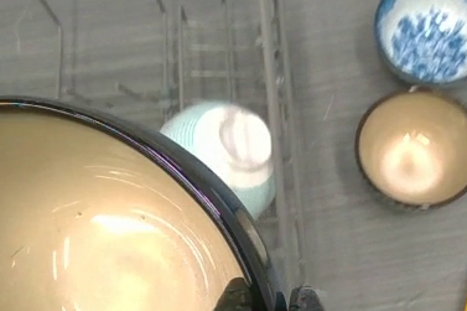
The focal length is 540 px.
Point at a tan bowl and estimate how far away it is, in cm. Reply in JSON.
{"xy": [418, 144], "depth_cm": 50.8}
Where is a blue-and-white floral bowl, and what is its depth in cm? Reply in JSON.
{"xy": [440, 21], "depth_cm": 53.7}
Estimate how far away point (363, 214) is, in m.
0.512
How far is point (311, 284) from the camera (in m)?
0.498
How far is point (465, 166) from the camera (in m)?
0.475
